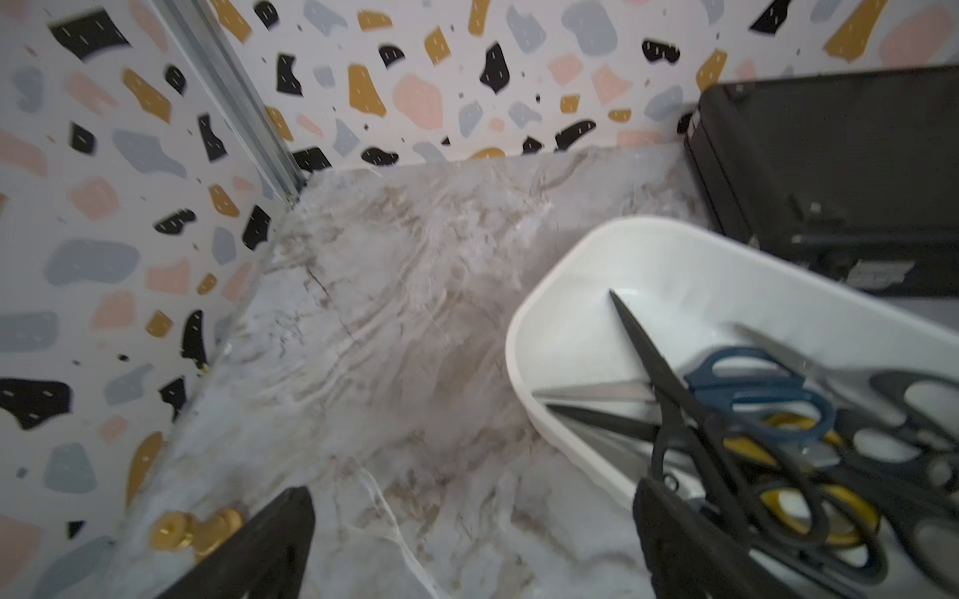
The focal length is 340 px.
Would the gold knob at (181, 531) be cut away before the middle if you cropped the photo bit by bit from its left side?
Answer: Yes
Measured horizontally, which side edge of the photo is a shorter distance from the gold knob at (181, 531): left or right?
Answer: Left
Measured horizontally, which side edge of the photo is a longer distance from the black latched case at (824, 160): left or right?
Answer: Left
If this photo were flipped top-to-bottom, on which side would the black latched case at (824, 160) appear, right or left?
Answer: Right
